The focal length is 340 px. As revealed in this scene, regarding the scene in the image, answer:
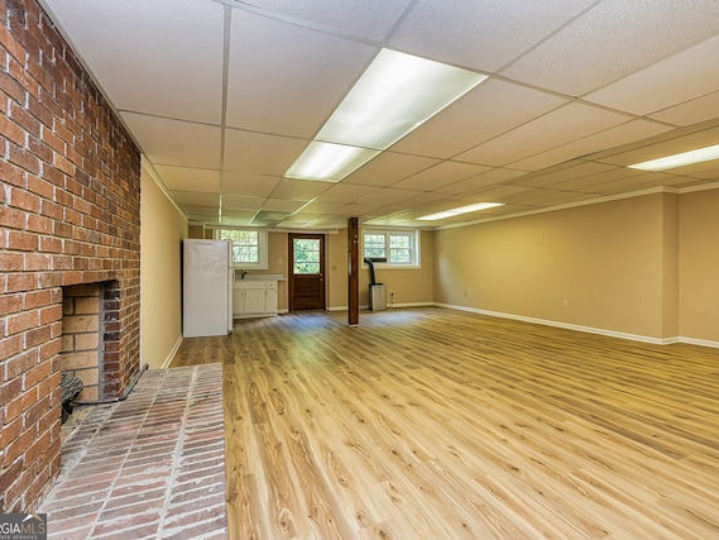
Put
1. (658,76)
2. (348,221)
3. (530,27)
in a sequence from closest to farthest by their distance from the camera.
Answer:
(530,27), (658,76), (348,221)

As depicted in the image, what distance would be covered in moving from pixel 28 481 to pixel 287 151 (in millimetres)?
2507

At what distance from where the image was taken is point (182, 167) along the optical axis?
11.2ft

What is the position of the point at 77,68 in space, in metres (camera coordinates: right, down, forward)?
(-1.33, -0.95, 1.68)

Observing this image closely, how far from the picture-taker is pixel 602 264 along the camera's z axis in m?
5.43

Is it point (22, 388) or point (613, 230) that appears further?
point (613, 230)

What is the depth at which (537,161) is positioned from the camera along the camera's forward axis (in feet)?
10.6

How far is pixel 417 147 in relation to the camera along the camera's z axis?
2.86 meters

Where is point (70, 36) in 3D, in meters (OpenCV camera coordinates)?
(-1.21, -0.99, 1.50)

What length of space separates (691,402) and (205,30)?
4190 mm

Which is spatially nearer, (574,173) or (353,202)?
(574,173)

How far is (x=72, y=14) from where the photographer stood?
1.37 m

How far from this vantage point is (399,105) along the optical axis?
220 centimetres

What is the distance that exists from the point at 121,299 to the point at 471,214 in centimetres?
622

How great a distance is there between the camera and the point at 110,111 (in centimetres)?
217

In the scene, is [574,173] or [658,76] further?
[574,173]

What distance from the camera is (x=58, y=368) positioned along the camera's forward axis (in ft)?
4.90

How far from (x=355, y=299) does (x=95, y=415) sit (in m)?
4.93

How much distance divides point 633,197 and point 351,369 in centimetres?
484

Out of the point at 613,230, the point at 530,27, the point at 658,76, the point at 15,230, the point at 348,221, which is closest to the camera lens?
the point at 15,230

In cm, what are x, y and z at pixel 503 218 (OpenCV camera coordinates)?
(312, -112, 729)

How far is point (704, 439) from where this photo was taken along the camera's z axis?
2154 mm

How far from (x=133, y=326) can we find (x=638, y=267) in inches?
248
